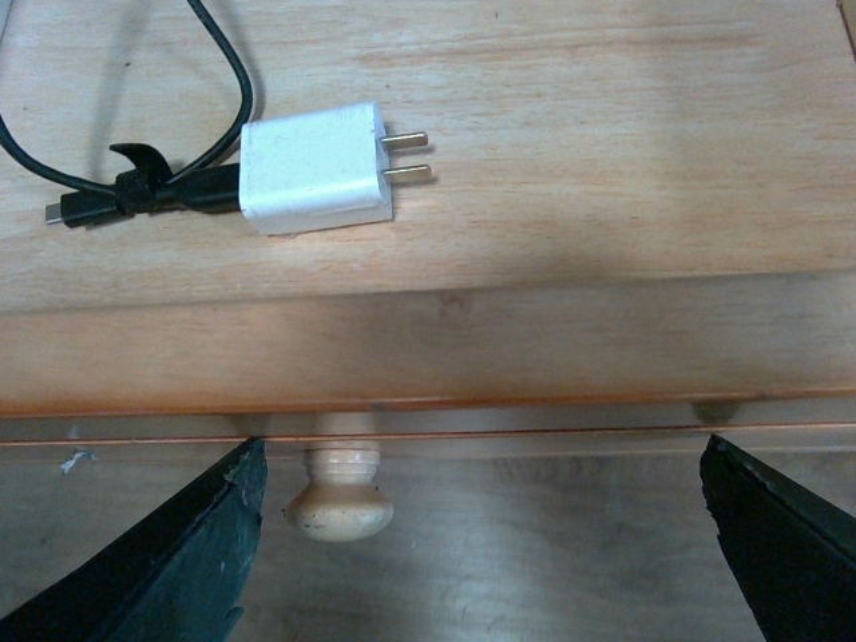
Prompt: In the end effector frame, what up/down move lines me up with the round knob located at (340, 496), in mm? A rough figure will do. Say it as you would aloud.
Response: Six millimetres down.

Prompt: Where does the open drawer located at (602, 107) sit relative to the end effector, in its frame, along all three axes, in mm? A rough figure will do. Say it as you would aloud.
Response: Forty-eight millimetres to the right, forty-five millimetres up, one hundred nine millimetres forward.

Prompt: i need the depth for the round knob located at (340, 496)
In mm, please. A rough figure will do. Say it as you would aloud.
Response: Ninety-eight millimetres.

Prompt: To point the jaws dead-on at the charger located at (313, 170), how much should they move horizontally and vertically in the tool frame, in mm? A rough figure will do. Say it as you would aloud.
Response: Forty millimetres to the left, thirty-four millimetres up.

Prompt: Estimate the distance between the camera and the charger located at (313, 170). In mm, please. A rough figure will do. Say it as you would aloud.
Response: One hundred forty-five millimetres.

Prompt: Does the round knob located at (340, 496) sit on the left-hand side of the gripper in this picture?
Response: Yes.

